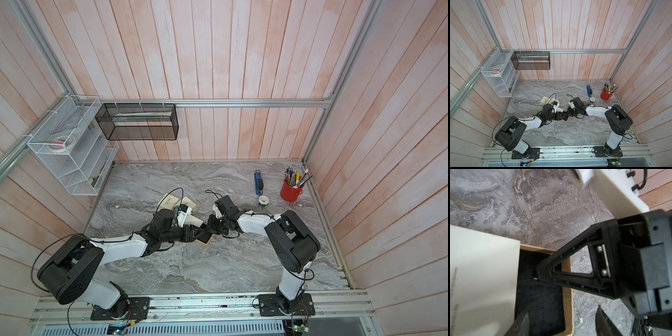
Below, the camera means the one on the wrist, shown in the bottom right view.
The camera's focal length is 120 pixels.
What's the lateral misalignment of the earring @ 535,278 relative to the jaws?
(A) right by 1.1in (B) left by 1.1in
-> B
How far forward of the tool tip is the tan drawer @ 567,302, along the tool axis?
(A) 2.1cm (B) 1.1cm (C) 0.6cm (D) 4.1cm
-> D
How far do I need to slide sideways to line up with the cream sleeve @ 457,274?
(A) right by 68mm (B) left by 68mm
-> B
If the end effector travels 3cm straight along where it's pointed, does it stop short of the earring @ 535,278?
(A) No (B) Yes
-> B
